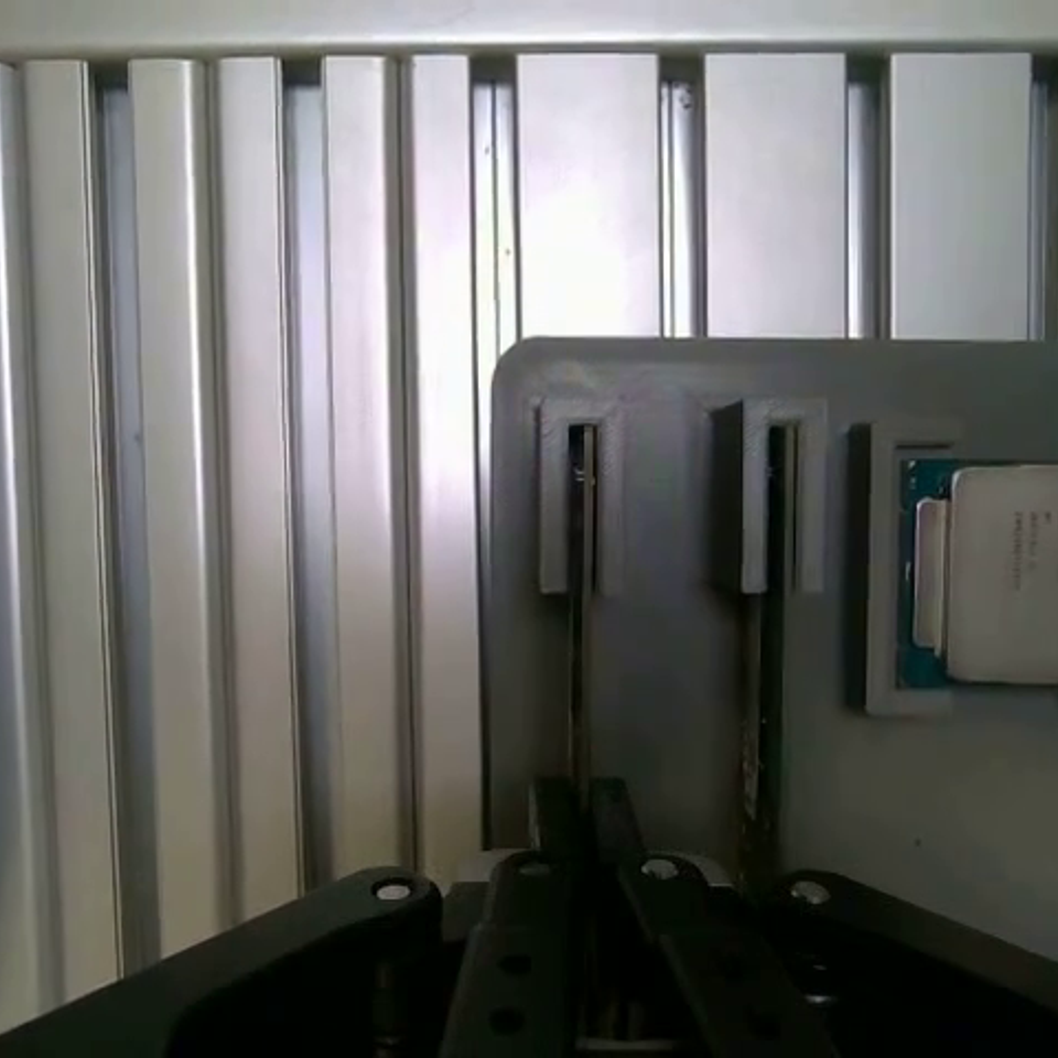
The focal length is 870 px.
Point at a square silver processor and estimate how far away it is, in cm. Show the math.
Pixel: (1039, 556)
Edges: (1034, 684), (1040, 466)
Apparent size = sqrt((1040 - 1034)^2 + (684 - 466)^2) = 218 px
True size ≈ 4.3 cm
Distance = focal length * true size / apparent size = 870 * 4.3 / 218 = 17.2 cm
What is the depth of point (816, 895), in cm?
10.1
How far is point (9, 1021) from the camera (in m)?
0.19
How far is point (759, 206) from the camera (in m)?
0.18
